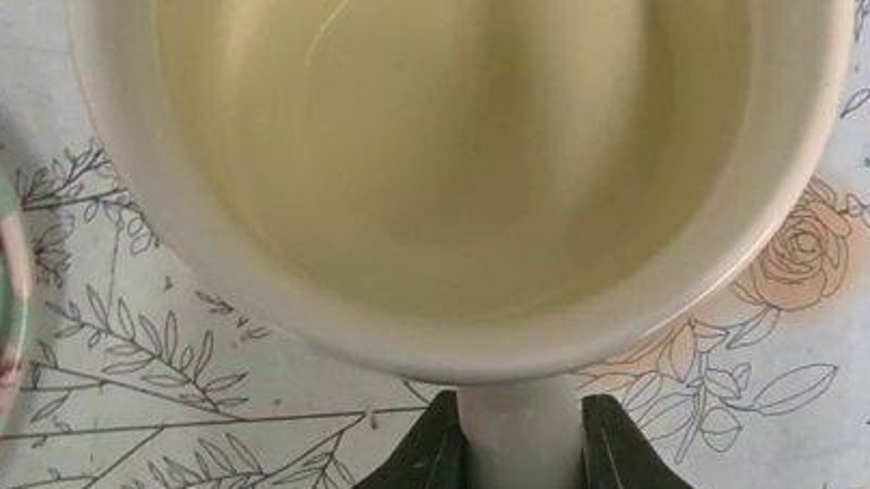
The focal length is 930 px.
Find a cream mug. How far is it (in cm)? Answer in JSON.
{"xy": [244, 76], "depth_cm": 12.3}
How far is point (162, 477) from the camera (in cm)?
18.4
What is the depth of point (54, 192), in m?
0.18
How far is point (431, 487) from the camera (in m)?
0.10
